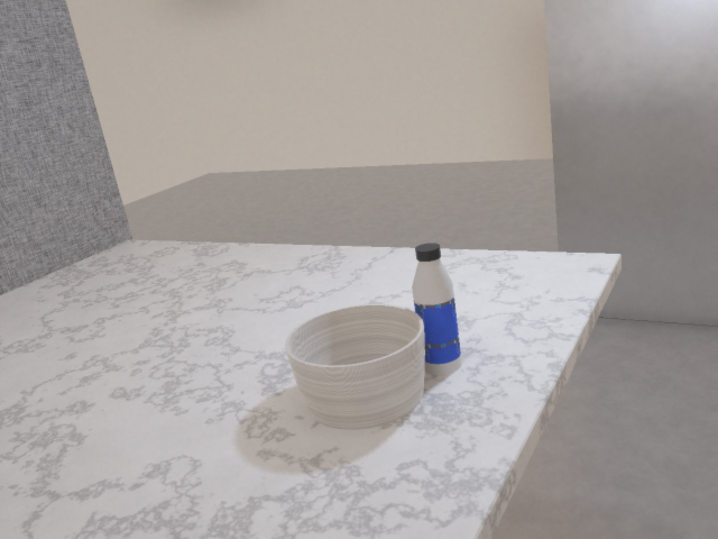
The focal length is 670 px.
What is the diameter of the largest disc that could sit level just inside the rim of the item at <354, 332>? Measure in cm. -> 15 centimetres
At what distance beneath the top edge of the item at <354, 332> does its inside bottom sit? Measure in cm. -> 8 centimetres
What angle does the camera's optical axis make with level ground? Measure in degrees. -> 20°
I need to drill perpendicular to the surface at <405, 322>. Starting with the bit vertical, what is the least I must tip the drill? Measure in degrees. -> 86°
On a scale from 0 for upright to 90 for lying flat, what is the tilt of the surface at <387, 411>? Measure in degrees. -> 10°
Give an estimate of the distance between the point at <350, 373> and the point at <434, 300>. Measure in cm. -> 15 centimetres
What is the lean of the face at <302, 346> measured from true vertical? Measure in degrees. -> 5°
